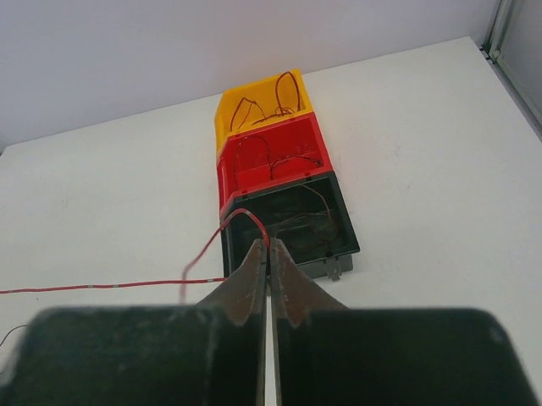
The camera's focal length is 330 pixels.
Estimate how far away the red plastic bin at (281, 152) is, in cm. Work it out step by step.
Real size ~ 17.4 cm
Edge pixels: (219, 180), (321, 136)
Size in pixels = sqrt((321 - 219)**2 + (180 - 136)**2) = 111 px
Depth = focal length * real size / size in pixels = 330 * 17.4 / 111 = 51.7 cm
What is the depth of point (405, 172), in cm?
49.5
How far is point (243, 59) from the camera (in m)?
0.659
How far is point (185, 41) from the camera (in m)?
0.626
